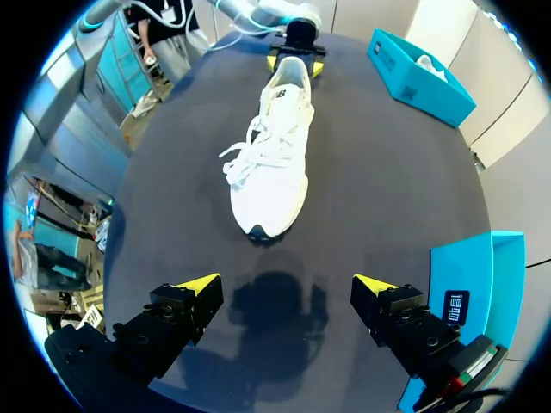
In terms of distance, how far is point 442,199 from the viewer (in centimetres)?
28.5

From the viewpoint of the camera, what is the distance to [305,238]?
255mm

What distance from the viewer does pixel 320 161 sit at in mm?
295

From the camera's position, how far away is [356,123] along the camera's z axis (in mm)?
328

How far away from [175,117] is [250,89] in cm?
19.4

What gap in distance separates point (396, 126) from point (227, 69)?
1.599 feet

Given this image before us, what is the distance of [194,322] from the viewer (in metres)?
0.067

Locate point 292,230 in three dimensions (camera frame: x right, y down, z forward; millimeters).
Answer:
(7, 26, 258)

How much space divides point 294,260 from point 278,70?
306 mm

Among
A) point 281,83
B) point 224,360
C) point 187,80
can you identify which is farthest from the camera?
point 187,80

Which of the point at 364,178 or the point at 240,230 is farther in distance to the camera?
the point at 364,178

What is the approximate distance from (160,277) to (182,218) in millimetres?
106

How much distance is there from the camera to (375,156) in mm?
304

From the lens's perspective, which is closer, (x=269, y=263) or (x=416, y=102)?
(x=269, y=263)

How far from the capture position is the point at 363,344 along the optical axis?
0.206m

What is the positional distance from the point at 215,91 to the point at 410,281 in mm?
578

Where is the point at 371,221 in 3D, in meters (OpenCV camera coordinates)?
(0.133, 0.016, 0.266)

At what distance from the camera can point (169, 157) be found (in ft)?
0.958

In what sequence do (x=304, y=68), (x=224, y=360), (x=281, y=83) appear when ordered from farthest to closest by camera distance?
(x=281, y=83) → (x=304, y=68) → (x=224, y=360)

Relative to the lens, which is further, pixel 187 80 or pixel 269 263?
pixel 187 80

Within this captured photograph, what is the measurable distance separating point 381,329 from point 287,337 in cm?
19.8

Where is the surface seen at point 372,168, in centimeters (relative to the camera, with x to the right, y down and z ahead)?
(15.3, -7.8, 29.6)

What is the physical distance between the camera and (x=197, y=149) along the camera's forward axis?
0.298 m
